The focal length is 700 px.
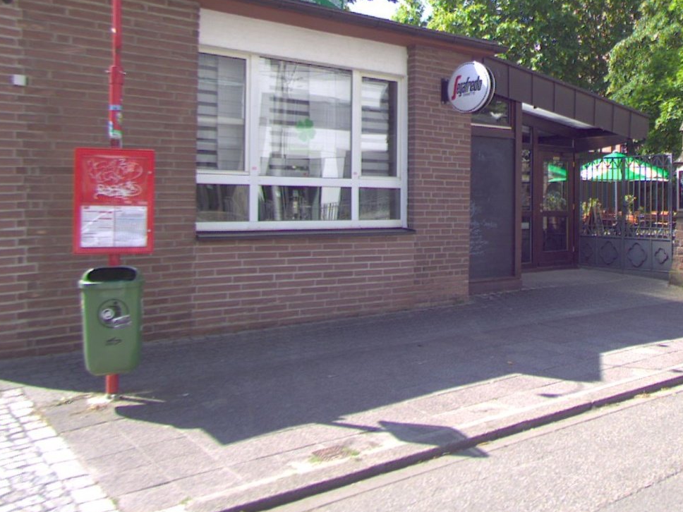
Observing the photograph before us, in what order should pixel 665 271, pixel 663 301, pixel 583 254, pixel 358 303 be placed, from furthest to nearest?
pixel 583 254, pixel 665 271, pixel 663 301, pixel 358 303

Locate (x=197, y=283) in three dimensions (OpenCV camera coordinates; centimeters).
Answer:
(-140, 25, 742)

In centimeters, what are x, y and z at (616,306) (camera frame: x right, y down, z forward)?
(363, 66, 890)

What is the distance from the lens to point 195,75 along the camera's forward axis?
724 cm

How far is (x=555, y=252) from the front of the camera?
40.4 feet

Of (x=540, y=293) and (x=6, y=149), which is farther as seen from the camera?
(x=540, y=293)

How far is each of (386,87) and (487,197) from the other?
2.15 m

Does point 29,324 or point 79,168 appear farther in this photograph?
point 29,324

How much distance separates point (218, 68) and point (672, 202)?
7549 mm

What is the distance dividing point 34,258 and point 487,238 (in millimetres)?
5664

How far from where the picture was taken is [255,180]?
7940 mm

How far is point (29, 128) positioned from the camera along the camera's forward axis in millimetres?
6569

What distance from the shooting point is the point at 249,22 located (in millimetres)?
7710

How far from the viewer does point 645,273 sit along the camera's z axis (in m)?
11.5

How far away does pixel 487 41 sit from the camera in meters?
8.78

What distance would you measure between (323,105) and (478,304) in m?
3.10

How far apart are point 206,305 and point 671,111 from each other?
1192 centimetres

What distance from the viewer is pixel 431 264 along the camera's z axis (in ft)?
29.4

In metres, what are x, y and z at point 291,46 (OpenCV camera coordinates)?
(-0.56, -2.27, 7.97)

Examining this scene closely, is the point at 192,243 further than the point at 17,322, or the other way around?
the point at 192,243

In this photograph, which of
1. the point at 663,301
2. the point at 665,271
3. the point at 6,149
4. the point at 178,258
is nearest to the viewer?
the point at 6,149

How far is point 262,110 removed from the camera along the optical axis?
815 cm

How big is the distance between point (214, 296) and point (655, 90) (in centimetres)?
1258
